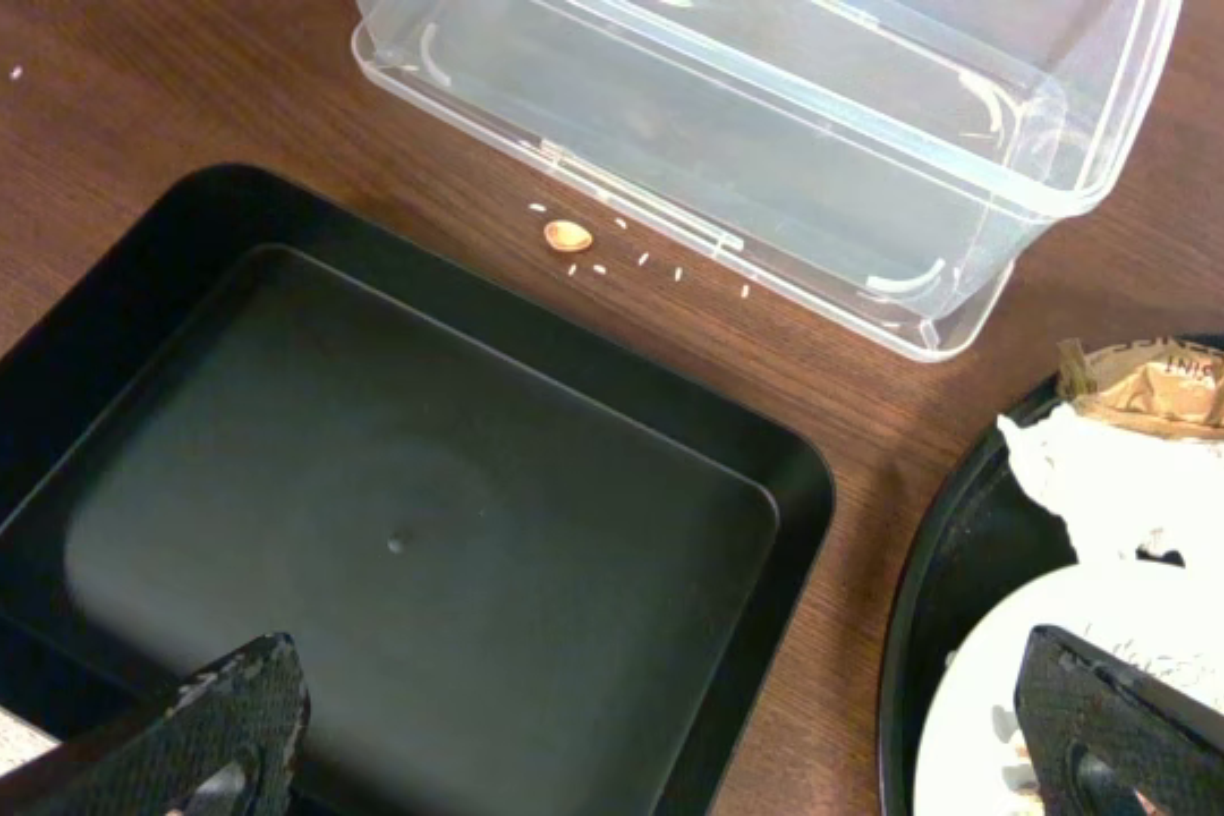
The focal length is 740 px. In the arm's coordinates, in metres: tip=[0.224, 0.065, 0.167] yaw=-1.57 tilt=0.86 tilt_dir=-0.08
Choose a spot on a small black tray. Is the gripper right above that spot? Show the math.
Small black tray: pixel (991, 540)
Going straight down, the gripper lands at: (618, 699)
Offset right in the image ≈ 0.146 m
Offset up in the image ≈ 0.060 m
Image right, in the arm's axes = (cos(yaw), sin(yaw)) = (cos(-1.57), sin(-1.57)) = (0.001, -1.000)
Image up, in the arm's axes = (-sin(yaw), cos(yaw)) = (1.000, 0.001)
Move = offset right · image right + offset up · image up = 0.146 · (0.001, -1.000) + 0.060 · (1.000, 0.001) = (0.060, -0.146) m
Target = tip + move = (0.224, 0.065) + (0.060, -0.146) = (0.284, -0.081) m
Distance to move = √(0.060² + (-0.146)²) = 0.158 m
Lined up (within 0.02 m)? 0.158 ≥ 0.02, so no
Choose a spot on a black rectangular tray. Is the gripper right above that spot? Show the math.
Black rectangular tray: pixel (300, 440)
Going straight down, the gripper lands at: (618, 699)
Offset right in the image ≈ -0.124 m
Offset up in the image ≈ 0.091 m
Image right, in the arm's axes = (cos(yaw), sin(yaw)) = (cos(-1.57), sin(-1.57)) = (0.001, -1.000)
Image up, in the arm's axes = (-sin(yaw), cos(yaw)) = (1.000, 0.001)
Move = offset right · image right + offset up · image up = -0.124 · (0.001, -1.000) + 0.091 · (1.000, 0.001) = (0.091, 0.124) m
Target = tip + move = (0.224, 0.065) + (0.091, 0.124) = (0.315, 0.189) m
Distance to move = √(0.091² + 0.124²) = 0.154 m
Lined up (within 0.02 m)? 0.154 ≥ 0.02, so no
